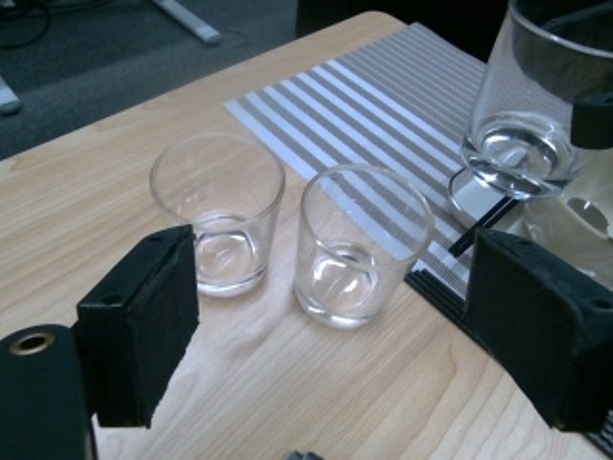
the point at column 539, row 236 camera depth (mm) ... 315
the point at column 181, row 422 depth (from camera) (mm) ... 228
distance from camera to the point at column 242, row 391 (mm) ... 243
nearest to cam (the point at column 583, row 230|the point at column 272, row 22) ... point at column 583, row 230
